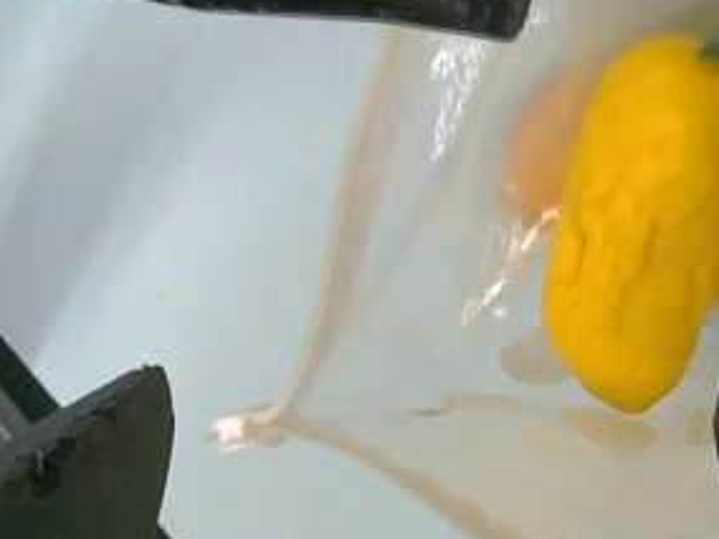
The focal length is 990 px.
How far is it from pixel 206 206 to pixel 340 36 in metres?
0.115

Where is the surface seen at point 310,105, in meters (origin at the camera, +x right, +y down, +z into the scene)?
(-0.024, -0.081, 0.483)

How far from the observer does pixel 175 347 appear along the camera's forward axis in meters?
0.529

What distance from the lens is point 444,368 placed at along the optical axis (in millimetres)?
439

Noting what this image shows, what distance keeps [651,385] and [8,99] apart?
0.465 meters

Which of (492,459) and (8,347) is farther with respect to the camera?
(8,347)

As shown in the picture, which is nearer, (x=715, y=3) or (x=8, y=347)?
(x=715, y=3)

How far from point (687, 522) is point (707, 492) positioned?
15 mm

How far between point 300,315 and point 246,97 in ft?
0.376

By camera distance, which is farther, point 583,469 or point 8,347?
point 8,347

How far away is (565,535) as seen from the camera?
0.404 metres

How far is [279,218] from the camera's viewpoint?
492 millimetres

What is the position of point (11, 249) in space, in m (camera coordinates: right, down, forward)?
(-0.207, -0.013, 0.607)

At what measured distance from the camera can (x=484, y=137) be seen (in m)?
0.430

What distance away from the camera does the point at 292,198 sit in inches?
19.23

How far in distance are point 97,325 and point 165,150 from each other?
0.107 metres

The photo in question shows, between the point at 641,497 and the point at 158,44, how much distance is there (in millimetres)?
343

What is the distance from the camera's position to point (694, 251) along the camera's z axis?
0.859ft

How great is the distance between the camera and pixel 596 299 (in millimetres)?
274

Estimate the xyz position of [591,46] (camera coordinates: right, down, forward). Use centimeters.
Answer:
(9.6, -9.3, 40.2)

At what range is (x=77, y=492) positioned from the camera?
11.3 centimetres
